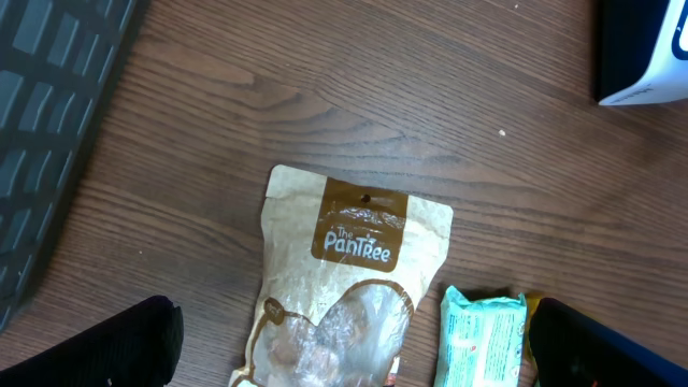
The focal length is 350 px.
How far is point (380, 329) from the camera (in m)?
0.283
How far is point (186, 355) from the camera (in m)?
0.289
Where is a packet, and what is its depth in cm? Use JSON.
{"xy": [484, 324], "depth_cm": 28.9}
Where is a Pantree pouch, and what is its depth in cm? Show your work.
Location: (357, 238)
Opposite edges: (264, 277), (415, 306)
Size in pixels = sqrt((415 - 264)**2 + (306 - 277)**2) = 154 px
Actual size ~ 12.6 cm
Distance from the camera = focal length * actual size / size in pixels = 350 * 12.6 / 154 = 28.6 cm
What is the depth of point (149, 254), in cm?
28.0
